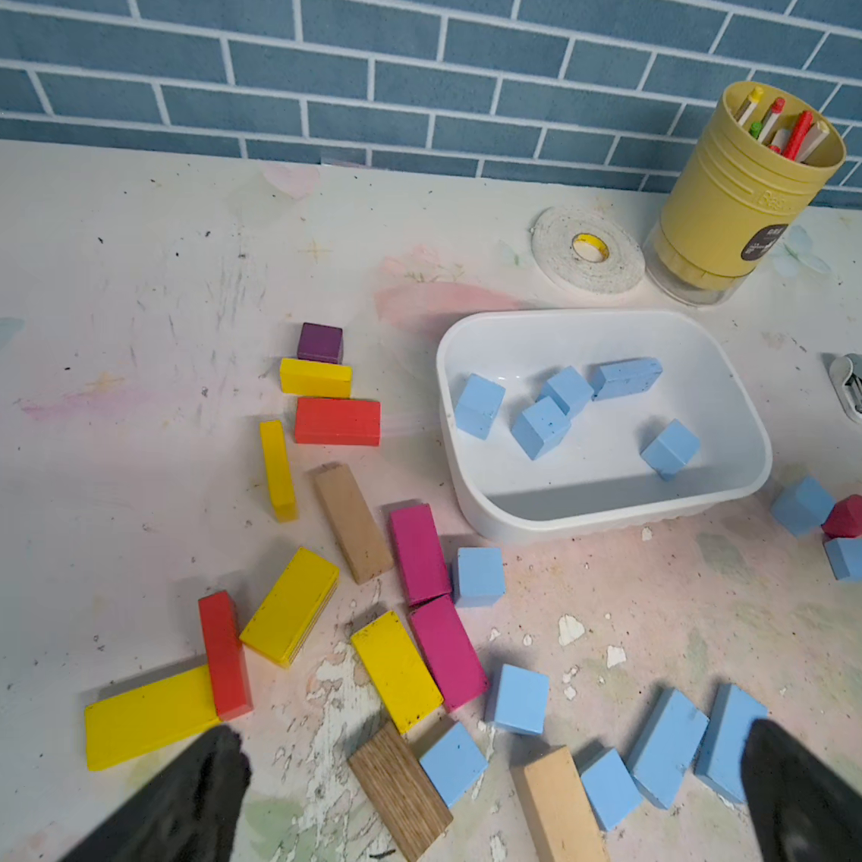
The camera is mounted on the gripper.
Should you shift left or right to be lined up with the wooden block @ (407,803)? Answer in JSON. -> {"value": "left"}
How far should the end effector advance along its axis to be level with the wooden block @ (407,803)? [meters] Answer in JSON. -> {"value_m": 0.098}
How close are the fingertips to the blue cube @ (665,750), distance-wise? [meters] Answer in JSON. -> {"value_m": 0.277}
